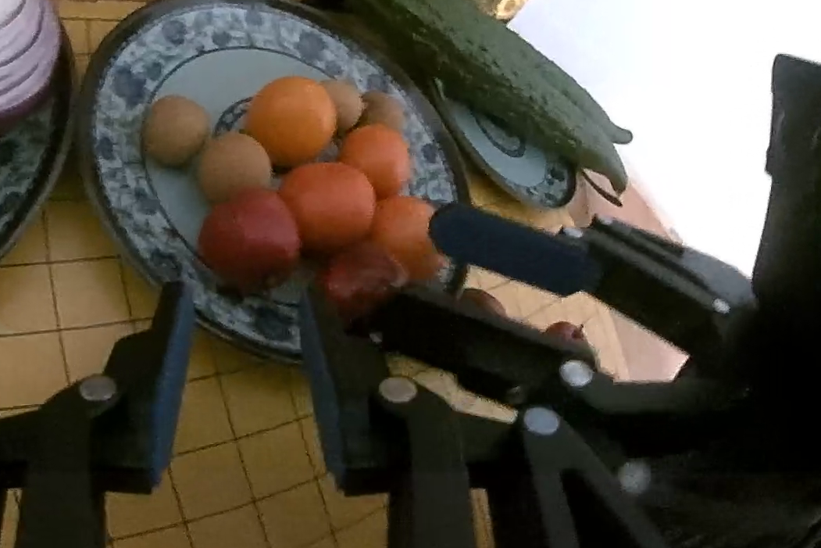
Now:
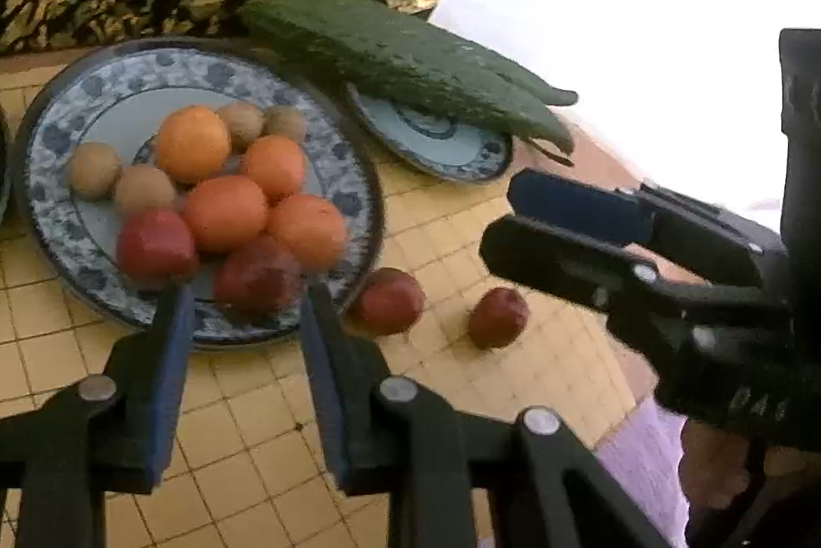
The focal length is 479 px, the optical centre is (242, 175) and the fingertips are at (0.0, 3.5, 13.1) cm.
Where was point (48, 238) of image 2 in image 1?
[115, 207]
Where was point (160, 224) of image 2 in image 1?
[266, 211]
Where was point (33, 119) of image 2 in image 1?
[106, 57]
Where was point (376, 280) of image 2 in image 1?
[469, 300]
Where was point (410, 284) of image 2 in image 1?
[496, 306]
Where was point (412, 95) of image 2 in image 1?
[499, 106]
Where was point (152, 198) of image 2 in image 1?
[246, 176]
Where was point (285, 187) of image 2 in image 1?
[391, 185]
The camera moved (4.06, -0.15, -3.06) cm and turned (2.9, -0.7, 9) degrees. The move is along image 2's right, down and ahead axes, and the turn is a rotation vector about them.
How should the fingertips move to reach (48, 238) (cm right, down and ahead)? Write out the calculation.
Same point in image 1: (115, 207)
Lens distortion: too large to triangulate
Estimated depth ≈ 17.6 cm
Right of the camera ≈ -7.6 cm
Down from the camera ≈ 2.5 cm
From the fingertips = (right, down, depth) − fingertips = (-7.6, 2.5, 17.6) − (0.0, 3.5, 13.1) = (-7.6, -1.0, 4.5) cm
Between the fingers? no
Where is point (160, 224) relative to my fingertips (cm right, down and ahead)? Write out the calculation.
Same point in image 1: (266, 211)
Lens distortion: small
Corrected for the turn = (266, 211) rotated by (-2.9, 0.7, -9) degrees = (279, 231)
Disparity in x = 279 − 160 = 119 px
Pixels from centre = 279 − 242 = 37 px
Depth = (focal length × move right − pixels from centre × move ahead) ÷ disparity = (479 × 4.06 − 37 × (-3.06)) ÷ 119 = (1944.74 − (-113.22)) ÷ 119 = 2057.96 ÷ 119 = 17.3 cm
Right of the camera = (x − centre x) × depth ÷ focal length = (160 − 242) × 17.3 ÷ 479 = -3.0 cm
Down from the camera = (y − centre y) × depth ÷ focal length = (224 − 175) × 17.3 ÷ 479 = 1.8 cm
From the fingertips = (right, down, depth) − fingertips = (-3.0, 1.8, 17.3) − (0.0, 3.5, 13.1) = (-3.0, -1.7, 4.2) cm
Between the fingers? no
